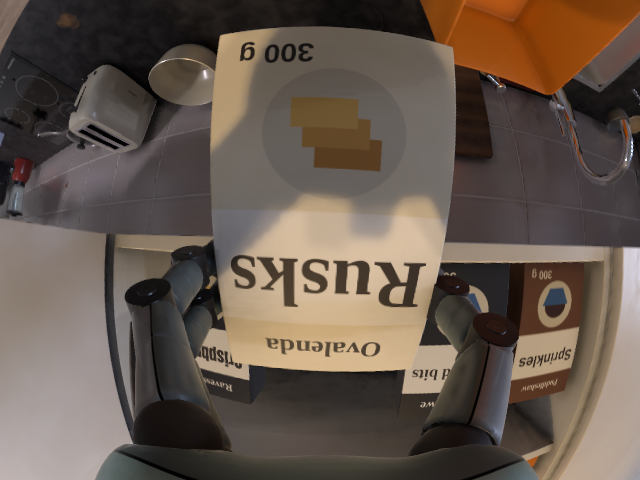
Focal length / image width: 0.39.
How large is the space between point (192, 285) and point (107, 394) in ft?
0.92

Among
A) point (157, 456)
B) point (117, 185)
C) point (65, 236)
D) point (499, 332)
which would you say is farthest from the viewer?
point (117, 185)

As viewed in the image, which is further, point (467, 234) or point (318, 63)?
point (467, 234)

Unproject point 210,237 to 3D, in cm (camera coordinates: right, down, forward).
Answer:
(-9.6, -0.2, 20.4)

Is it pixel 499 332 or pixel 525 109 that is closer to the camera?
pixel 499 332

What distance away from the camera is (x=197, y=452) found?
26mm

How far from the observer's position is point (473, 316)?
78mm

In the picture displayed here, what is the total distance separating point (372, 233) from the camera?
96 millimetres

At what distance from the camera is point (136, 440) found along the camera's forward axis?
0.082 feet

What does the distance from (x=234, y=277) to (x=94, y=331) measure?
24.4cm

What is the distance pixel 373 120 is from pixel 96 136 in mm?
869

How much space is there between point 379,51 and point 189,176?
641 mm

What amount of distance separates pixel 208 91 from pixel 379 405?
0.83 m

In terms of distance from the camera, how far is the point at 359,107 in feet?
0.27

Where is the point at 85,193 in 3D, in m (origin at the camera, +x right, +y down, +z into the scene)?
(-0.956, -0.190, 0.678)

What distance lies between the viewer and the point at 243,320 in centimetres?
10.9

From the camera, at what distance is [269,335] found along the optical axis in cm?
11.1

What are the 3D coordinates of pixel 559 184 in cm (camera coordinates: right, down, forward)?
(65.3, -15.1, 43.9)

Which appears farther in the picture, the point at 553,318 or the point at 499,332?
the point at 553,318

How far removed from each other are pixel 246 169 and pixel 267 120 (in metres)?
0.02

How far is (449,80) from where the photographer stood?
7.6 cm

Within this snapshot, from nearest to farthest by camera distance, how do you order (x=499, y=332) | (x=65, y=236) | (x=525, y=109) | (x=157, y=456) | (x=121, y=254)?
(x=157, y=456) < (x=499, y=332) < (x=65, y=236) < (x=121, y=254) < (x=525, y=109)

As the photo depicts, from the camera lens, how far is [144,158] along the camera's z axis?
2.056ft
